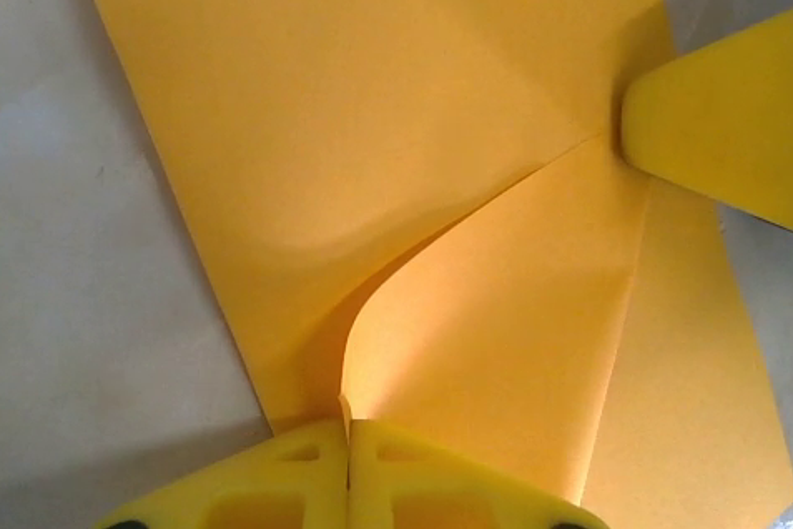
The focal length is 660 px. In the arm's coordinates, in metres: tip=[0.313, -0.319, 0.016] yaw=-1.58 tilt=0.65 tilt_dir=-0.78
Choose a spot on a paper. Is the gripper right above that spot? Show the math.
Paper: pixel (381, 19)
Going straight down, the gripper lands at: (342, 449)
Offset right in the picture ≈ 0.004 m
Offset up in the picture ≈ 0.063 m
Picture right, in the arm's axes = (cos(yaw), sin(yaw)) = (cos(-1.58), sin(-1.58)) = (-0.009, -1.000)
Picture up, in the arm's axes = (-sin(yaw), cos(yaw)) = (1.000, -0.009)
Move = offset right · picture right + offset up · picture up = 0.004 · (-0.009, -1.000) + 0.063 · (1.000, -0.009) = (0.063, -0.005) m
New position = tip + move = (0.313, -0.319) + (0.063, -0.005) = (0.376, -0.324) m
Length of the move = √(0.063² + (-0.005)²) = 0.063 m
Lined up (within 0.02 m)? 0.063 ≥ 0.02, so no
